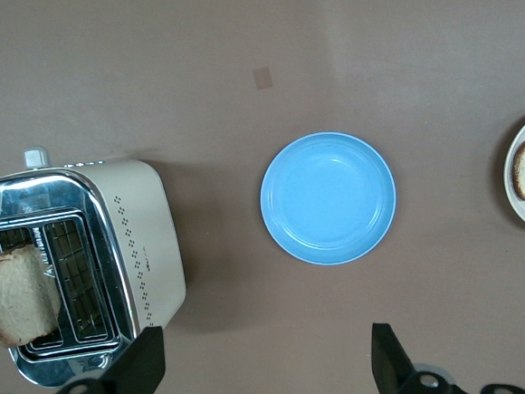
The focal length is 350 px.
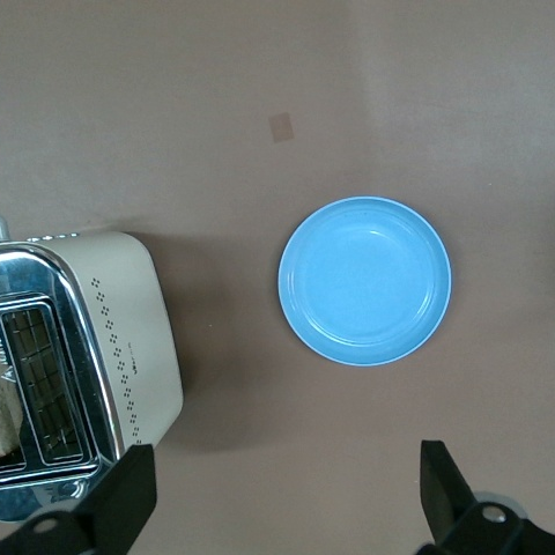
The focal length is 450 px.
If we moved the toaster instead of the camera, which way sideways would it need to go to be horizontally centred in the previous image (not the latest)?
right
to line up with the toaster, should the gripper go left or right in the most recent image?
left
